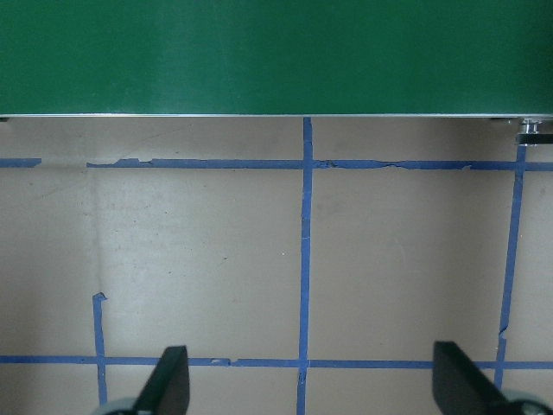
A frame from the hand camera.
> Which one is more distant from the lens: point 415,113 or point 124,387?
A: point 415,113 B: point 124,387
B
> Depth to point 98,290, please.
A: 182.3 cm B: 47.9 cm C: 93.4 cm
B
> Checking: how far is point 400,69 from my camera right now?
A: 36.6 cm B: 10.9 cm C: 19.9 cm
A
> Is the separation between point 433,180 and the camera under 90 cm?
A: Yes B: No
A
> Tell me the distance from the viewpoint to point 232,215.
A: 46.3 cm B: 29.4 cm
A
